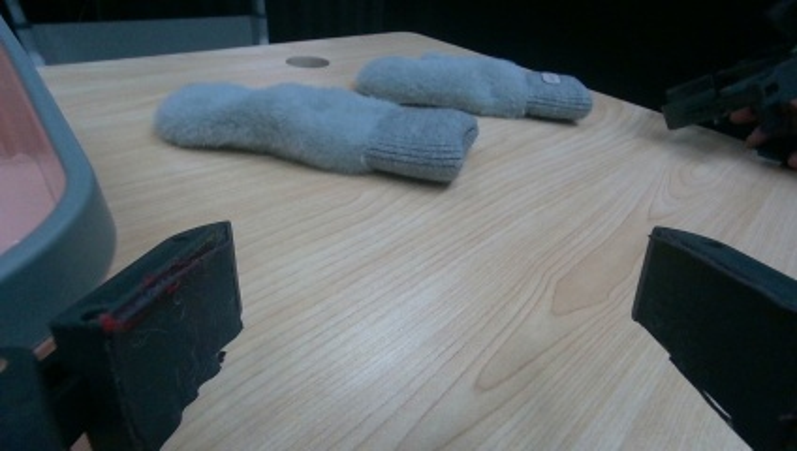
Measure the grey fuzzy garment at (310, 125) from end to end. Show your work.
Physical size ≈ 21.2 cm
Opposite edges: (165, 101), (467, 151)
Size in pixels = sqrt((467 - 165)^2 + (151 - 101)^2) = 306 px
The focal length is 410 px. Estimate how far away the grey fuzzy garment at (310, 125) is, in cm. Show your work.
Distance from the camera = focal length * physical size / size in pixels = 410 * 21.2 / 306 = 28.4 cm
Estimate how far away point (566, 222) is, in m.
0.253
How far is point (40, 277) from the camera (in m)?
0.068
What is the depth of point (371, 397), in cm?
14.6
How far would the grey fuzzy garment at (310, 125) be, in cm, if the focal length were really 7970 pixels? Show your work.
Distance from the camera = focal length * physical size / size in pixels = 7970 * 21.2 / 306 = 552.2 cm
